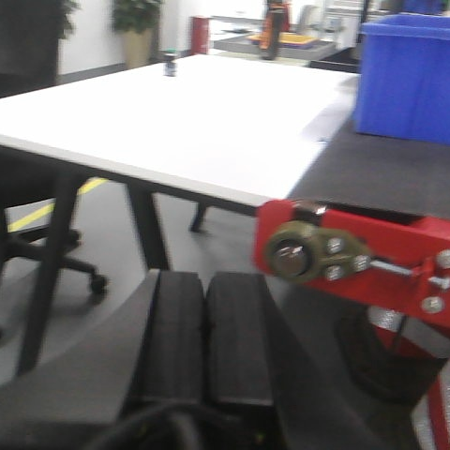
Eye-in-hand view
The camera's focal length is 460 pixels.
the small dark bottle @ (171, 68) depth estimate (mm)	1485
